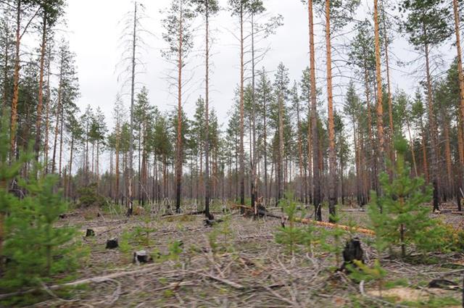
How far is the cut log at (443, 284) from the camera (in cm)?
354.5
